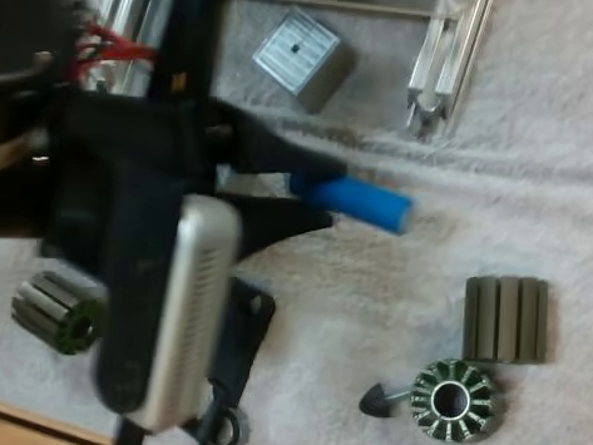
Which is further into the scene, the small grey block or the blue cylinder?

The small grey block, by depth.

Let's figure out how wide the blue cylinder is.

Roughly 0.017 m.

What is the Euclidean distance between the blue cylinder at pixel [357, 203] and the small grey block at pixel [302, 53]?

~0.122 m

